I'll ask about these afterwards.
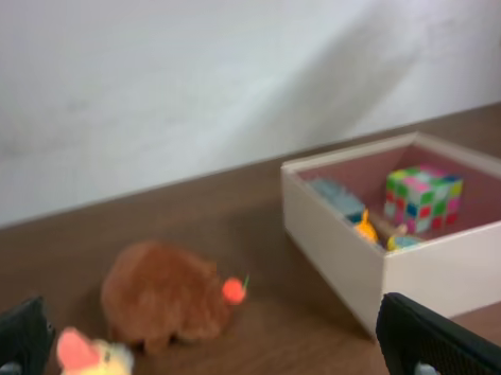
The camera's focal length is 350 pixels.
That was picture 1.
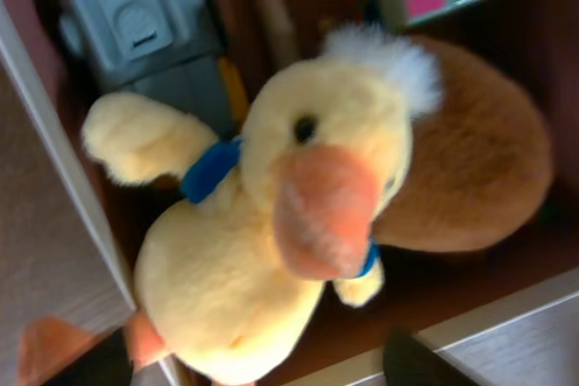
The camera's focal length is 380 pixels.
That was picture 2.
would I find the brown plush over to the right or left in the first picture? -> left
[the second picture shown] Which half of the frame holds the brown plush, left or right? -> right
